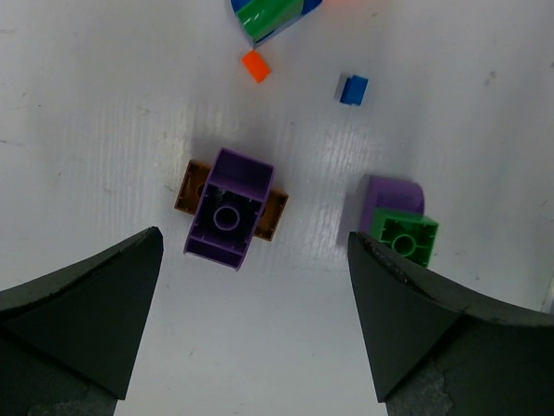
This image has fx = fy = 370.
Someone named the side of the green brick at (407, 232) that the purple brick at (236, 192) is on and got it wrong. Which side did they name, left or right?
Right
Trimming the picture from its right side, which would disappear sooner: the purple brick at (236, 192) or the green brick at (407, 232)?
The green brick
